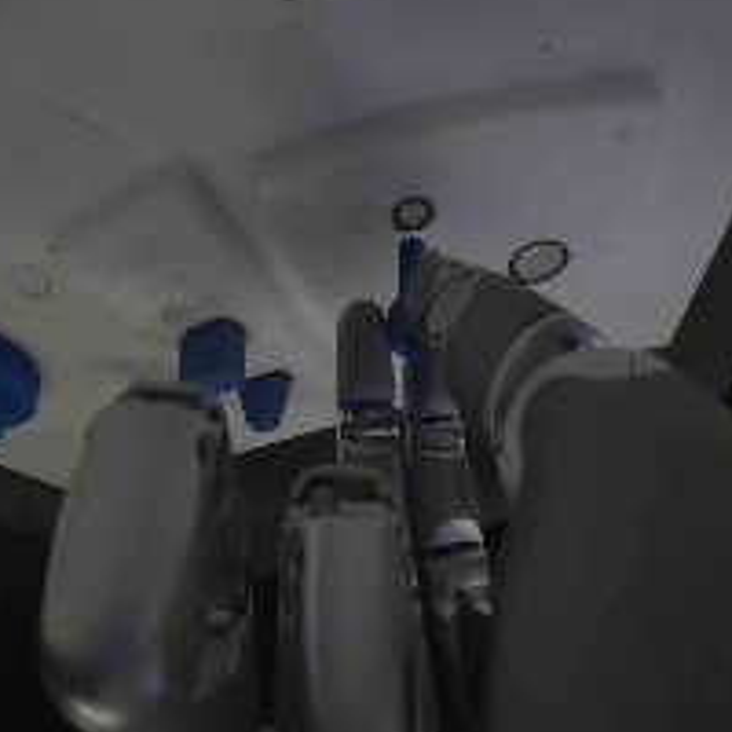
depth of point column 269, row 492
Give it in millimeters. 382 millimeters
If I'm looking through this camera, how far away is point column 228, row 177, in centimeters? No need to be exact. 14 centimeters
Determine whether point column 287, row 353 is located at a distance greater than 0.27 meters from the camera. No
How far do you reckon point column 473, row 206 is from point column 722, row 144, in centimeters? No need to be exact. 9 centimeters
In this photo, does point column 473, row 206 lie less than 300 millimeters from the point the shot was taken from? Yes
